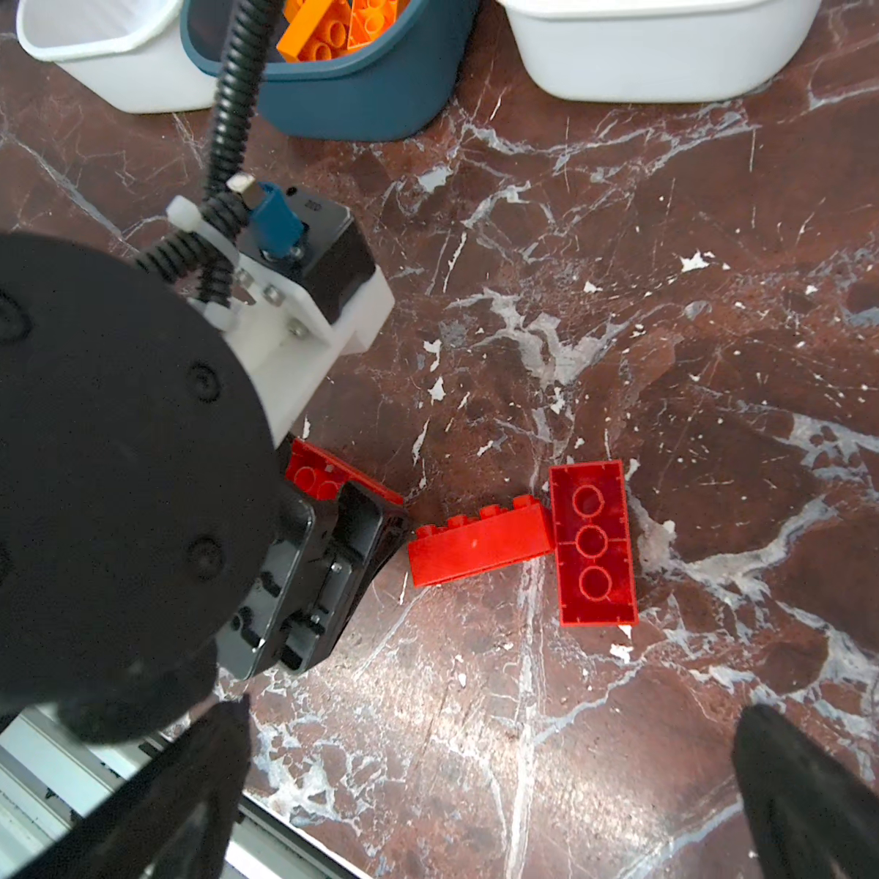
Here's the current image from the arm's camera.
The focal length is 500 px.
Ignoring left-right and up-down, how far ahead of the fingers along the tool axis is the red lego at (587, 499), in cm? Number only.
12.1
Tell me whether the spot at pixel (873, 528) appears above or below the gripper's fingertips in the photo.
above
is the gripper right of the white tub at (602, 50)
no
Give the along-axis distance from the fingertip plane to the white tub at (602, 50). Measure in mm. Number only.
221
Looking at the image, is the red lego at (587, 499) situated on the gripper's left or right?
right
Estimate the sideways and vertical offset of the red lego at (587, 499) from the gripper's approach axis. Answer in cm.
4.8 to the right, 3.1 down
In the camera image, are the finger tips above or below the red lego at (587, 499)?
below
